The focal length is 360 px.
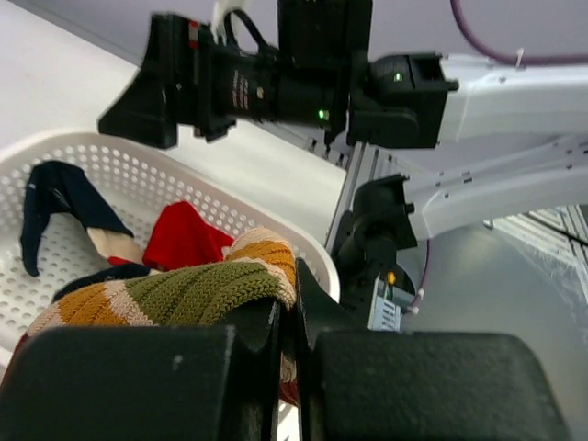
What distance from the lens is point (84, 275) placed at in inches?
14.75

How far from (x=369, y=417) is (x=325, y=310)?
2.34 inches

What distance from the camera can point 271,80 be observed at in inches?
11.72

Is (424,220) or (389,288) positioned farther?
(389,288)

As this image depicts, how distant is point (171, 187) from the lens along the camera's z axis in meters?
0.421

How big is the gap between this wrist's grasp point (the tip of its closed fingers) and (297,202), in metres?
0.412

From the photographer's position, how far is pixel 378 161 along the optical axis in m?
0.707

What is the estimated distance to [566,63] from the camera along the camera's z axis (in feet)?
0.919

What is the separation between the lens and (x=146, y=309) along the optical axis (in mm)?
87

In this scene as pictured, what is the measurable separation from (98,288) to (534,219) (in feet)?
2.970

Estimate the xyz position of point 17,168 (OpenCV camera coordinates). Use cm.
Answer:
(-26.8, -5.2, 34.5)

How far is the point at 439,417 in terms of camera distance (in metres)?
0.029

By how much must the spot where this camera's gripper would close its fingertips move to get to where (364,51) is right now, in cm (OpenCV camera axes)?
(5.6, -14.7, 12.1)

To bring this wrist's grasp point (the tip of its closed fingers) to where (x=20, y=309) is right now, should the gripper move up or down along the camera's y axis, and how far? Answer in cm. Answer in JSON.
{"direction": "down", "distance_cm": 6.3}

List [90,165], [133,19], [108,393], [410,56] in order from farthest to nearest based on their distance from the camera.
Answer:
[133,19] > [90,165] > [410,56] > [108,393]

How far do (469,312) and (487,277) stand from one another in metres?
0.101

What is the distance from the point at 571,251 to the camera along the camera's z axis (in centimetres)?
76.1

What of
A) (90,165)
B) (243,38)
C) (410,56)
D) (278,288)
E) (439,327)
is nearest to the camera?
(278,288)

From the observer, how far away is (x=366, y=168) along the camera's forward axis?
0.677 meters

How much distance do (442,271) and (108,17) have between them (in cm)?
76.9

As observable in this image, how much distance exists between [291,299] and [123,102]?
0.274m

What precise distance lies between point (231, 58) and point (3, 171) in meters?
0.238

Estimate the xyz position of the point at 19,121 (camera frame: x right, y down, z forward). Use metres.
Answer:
(-0.360, -0.132, 0.466)

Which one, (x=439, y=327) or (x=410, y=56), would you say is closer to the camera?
(x=410, y=56)

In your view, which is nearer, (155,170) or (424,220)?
(424,220)

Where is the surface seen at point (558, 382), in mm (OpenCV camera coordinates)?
(387, 236, 525)

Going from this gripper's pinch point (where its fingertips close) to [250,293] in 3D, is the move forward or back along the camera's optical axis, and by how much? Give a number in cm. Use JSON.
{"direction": "back", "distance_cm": 6.0}
